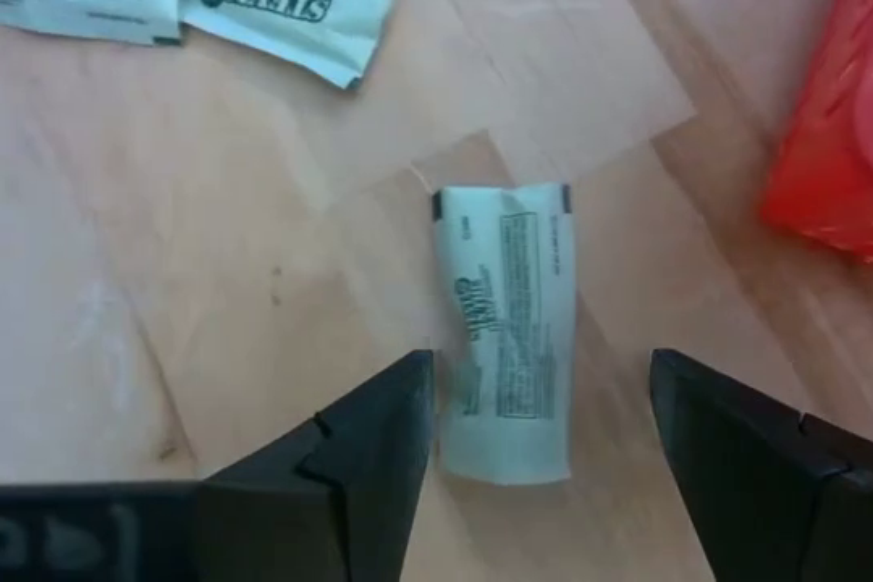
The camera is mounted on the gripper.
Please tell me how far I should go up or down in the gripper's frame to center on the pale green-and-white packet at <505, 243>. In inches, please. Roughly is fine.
1 in up
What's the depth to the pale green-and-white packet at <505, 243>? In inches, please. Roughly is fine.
4 in
